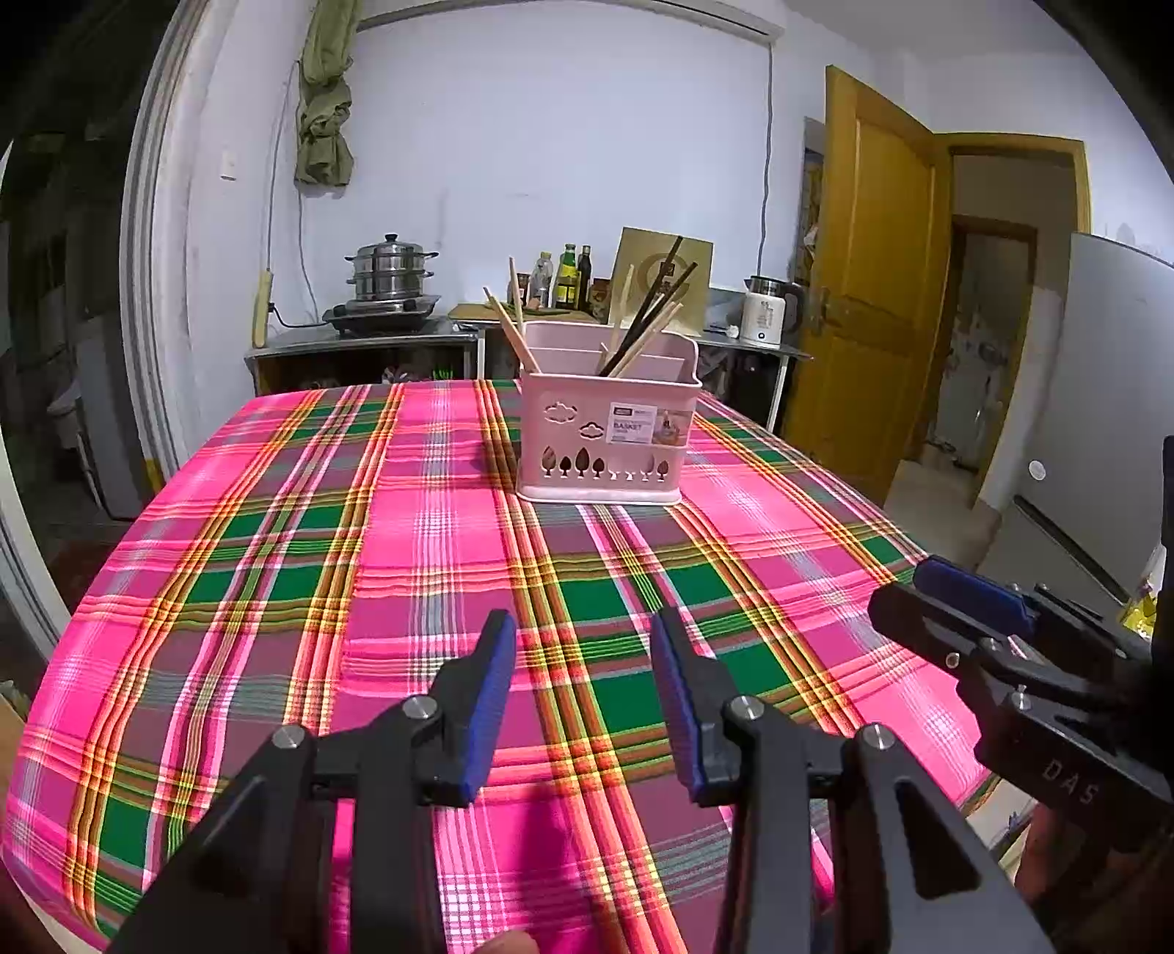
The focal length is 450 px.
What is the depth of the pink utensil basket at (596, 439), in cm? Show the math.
Physical size ≈ 13.9 cm
Edge pixels: (521, 410), (692, 417)
Size in pixels = √((692 − 521)² + (417 − 410)²) = 171 px
Distance from the camera = focal length × physical size ÷ size in pixels = 450 × 13.9 ÷ 171 = 36.6 cm
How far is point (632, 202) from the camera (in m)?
1.44
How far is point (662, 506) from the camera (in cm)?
39.0
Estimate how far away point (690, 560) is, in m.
0.33
